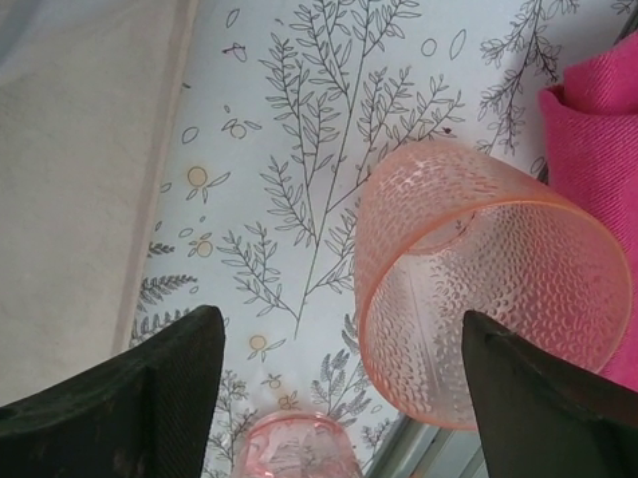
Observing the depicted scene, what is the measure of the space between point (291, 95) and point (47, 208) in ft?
0.368

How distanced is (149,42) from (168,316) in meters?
0.124

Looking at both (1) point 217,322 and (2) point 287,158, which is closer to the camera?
(1) point 217,322

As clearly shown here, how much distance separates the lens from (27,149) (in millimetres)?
211

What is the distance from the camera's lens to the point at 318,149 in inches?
8.63

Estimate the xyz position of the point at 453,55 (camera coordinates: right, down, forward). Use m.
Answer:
(0.053, -0.072, 0.205)

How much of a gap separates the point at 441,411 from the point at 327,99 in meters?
0.125

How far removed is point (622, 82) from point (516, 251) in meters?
0.066

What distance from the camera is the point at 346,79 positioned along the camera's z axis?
0.207m

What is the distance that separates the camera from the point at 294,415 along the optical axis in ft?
0.909

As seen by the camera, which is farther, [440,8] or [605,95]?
[440,8]

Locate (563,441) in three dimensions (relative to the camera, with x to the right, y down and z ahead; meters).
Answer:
(0.037, 0.031, 0.077)

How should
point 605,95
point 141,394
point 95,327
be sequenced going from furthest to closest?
point 95,327, point 605,95, point 141,394

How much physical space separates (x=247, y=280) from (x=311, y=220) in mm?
43

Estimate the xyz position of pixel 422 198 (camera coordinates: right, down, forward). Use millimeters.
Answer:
(29, -11, 147)

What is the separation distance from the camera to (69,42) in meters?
0.193

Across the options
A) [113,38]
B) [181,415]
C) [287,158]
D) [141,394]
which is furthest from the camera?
[287,158]

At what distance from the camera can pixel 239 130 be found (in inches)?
8.45

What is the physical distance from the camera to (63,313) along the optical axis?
0.803 ft

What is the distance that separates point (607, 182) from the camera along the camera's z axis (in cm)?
17.7

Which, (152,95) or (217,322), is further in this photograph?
(152,95)

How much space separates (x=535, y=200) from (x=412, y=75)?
0.100m

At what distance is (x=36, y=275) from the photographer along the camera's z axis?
23.6 centimetres
